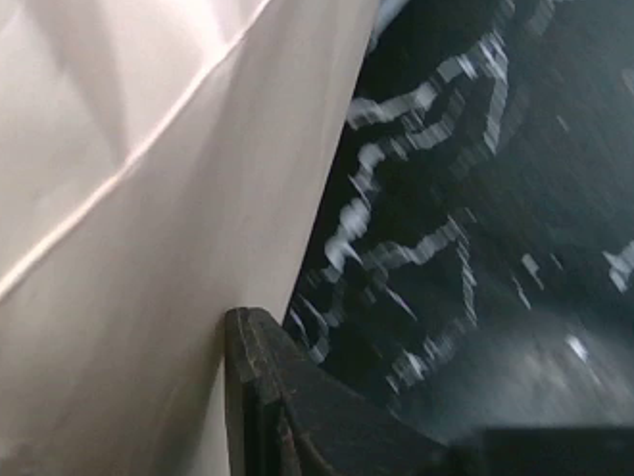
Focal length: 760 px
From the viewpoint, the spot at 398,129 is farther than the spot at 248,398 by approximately 19.9 centimeters.
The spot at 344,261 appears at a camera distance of 32.0 centimeters.
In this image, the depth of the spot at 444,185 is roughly 30.3 centimeters.
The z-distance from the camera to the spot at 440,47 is 30.0 centimeters.
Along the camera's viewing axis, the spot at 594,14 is 27.9 centimeters out.
